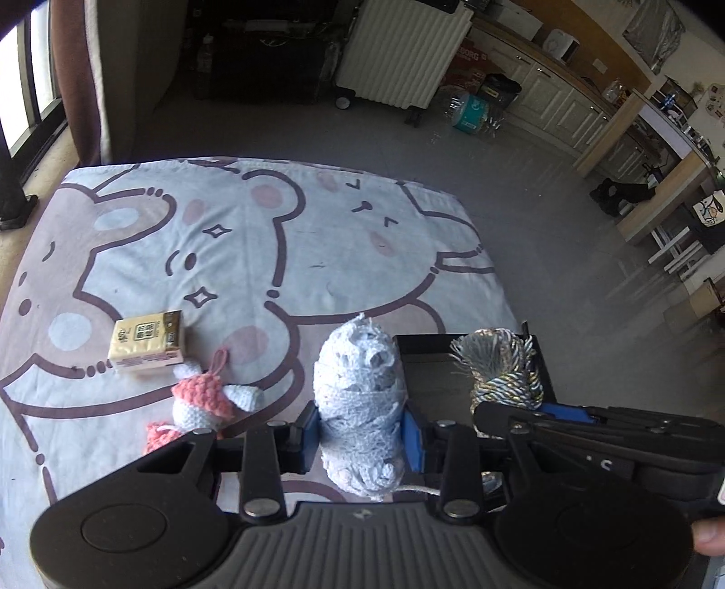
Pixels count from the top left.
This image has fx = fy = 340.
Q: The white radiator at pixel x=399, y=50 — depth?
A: ~81 cm
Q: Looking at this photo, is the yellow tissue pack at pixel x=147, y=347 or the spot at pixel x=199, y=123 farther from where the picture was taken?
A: the spot at pixel x=199, y=123
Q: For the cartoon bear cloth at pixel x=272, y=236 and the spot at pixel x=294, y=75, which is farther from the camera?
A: the spot at pixel x=294, y=75
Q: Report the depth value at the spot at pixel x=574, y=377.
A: ~73 cm
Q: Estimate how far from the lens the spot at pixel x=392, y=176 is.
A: ~86 cm
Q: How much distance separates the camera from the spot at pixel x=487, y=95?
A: ~121 cm
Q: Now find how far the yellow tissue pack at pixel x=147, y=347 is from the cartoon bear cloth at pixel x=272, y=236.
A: ~22 cm
